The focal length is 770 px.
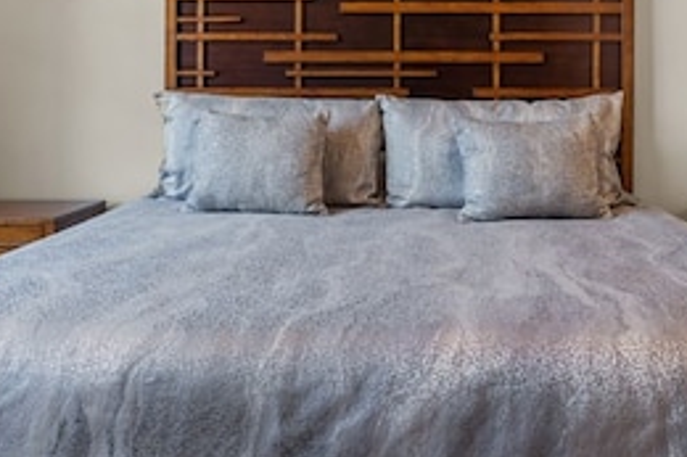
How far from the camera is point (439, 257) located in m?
1.98

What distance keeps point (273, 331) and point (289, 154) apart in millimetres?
1239

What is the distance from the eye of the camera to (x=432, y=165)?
2.69 meters

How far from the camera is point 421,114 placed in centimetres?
276

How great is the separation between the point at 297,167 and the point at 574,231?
3.03 feet

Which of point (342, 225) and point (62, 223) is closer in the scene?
point (342, 225)

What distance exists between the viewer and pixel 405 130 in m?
2.74

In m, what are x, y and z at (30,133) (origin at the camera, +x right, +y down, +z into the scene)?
(-1.33, -0.43, 3.37)

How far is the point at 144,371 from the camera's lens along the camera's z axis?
138 centimetres

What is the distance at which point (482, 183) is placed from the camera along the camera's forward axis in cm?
251

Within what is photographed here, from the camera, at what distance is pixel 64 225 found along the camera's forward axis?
2965mm

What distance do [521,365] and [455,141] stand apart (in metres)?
1.43

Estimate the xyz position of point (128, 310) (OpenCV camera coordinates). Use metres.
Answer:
(-0.41, 0.14, 1.55)

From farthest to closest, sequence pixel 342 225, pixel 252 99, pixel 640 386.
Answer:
1. pixel 252 99
2. pixel 342 225
3. pixel 640 386

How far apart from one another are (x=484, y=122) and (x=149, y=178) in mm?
1513

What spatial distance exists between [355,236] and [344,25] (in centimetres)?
122

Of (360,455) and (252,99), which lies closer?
(360,455)

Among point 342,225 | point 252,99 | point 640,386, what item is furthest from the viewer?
point 252,99

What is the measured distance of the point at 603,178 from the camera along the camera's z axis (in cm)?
264

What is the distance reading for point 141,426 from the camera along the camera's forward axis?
1364 millimetres

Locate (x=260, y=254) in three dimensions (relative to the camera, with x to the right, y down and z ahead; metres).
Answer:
(-0.21, 0.06, 2.01)

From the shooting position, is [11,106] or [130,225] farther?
[11,106]

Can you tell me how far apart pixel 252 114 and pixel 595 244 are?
126cm
